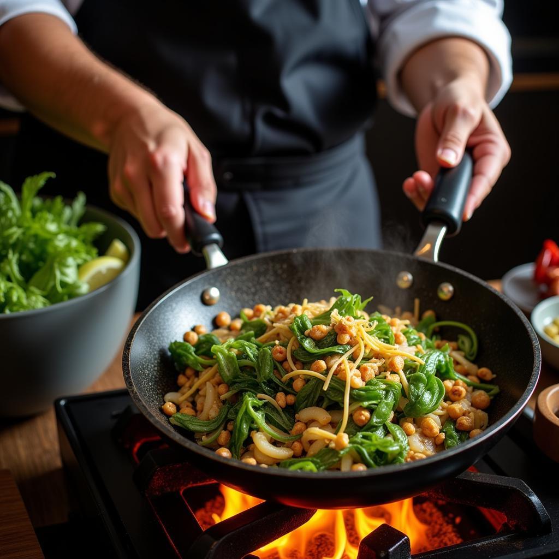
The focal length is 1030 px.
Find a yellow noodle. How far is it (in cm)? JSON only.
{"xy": [346, 397], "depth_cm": 68.0}
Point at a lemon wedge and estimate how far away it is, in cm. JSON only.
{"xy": [100, 271], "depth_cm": 89.3}
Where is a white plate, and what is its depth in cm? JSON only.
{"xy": [522, 286], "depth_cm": 103.5}
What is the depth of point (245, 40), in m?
1.01
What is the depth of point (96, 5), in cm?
100.6
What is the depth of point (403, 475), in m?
0.61
